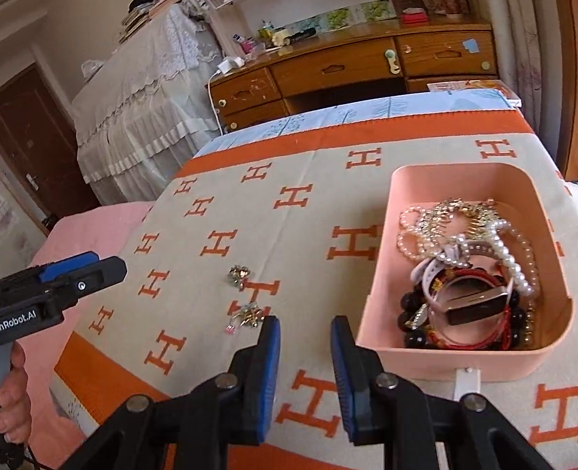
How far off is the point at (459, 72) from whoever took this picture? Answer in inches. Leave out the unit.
29.6
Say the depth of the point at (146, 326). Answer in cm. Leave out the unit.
31.0
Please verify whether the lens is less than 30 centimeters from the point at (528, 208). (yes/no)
yes
